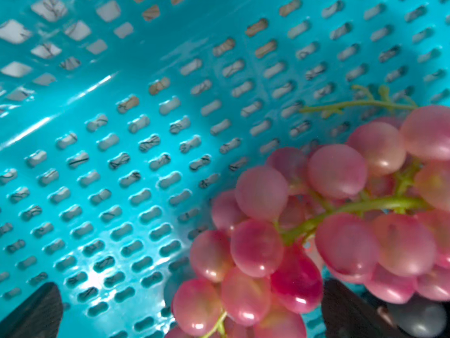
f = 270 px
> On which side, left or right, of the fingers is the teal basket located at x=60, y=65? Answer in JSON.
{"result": "left"}
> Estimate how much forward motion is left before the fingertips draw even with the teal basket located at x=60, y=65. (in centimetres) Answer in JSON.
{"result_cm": 4.5}
